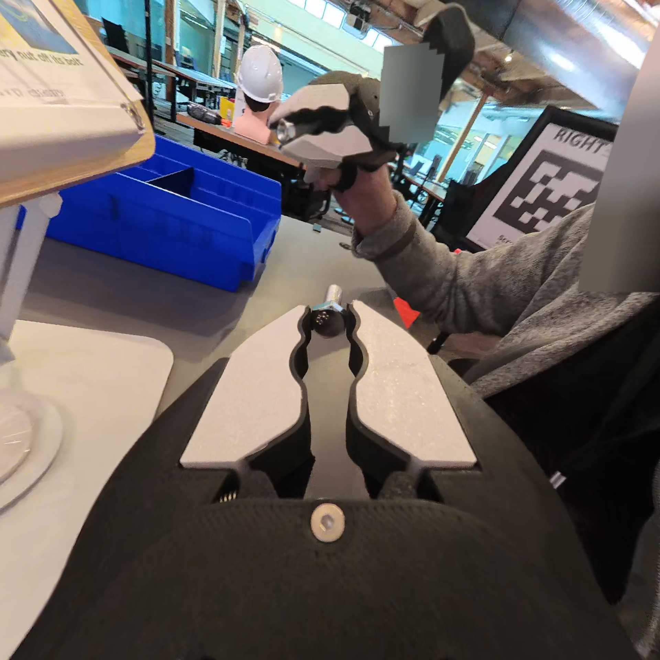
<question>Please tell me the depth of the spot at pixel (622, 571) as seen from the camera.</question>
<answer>20.1 cm</answer>
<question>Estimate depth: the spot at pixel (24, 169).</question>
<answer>9.4 cm</answer>
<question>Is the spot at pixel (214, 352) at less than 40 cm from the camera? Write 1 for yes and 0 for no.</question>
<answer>1</answer>
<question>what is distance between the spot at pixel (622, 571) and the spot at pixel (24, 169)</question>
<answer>40.5 cm</answer>
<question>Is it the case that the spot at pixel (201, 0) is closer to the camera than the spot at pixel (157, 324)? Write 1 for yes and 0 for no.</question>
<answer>0</answer>
